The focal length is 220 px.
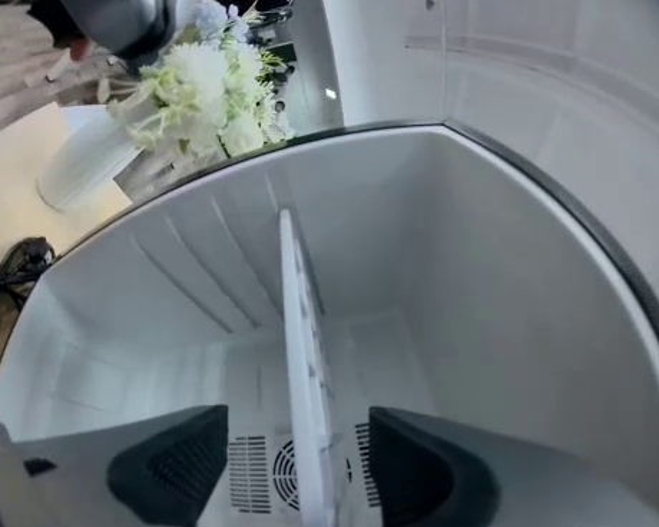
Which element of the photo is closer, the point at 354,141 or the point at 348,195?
the point at 354,141

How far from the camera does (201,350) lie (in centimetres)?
25.6

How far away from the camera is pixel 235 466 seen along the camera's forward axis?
161 millimetres

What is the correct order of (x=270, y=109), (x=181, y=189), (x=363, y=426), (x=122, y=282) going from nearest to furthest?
(x=181, y=189) → (x=122, y=282) → (x=363, y=426) → (x=270, y=109)

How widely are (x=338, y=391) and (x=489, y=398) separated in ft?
0.503

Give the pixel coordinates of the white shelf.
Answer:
(302, 358)

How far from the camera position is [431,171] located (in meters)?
0.141

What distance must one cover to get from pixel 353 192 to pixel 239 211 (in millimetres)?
80

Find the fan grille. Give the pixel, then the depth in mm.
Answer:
[260, 471], 157 mm

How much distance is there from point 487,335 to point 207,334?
0.948ft

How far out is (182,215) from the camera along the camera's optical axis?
0.135 m

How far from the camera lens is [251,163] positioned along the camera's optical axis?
12.9 cm

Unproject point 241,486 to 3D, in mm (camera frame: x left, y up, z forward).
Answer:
(88, -237, 145)

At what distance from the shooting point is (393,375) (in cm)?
21.7

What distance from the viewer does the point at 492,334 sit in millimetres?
108

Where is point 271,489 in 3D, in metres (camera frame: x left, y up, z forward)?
(0.053, -0.228, 0.144)

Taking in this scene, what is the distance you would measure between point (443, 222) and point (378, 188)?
50 millimetres

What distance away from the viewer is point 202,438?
0.051 meters

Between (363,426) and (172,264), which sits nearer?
(172,264)
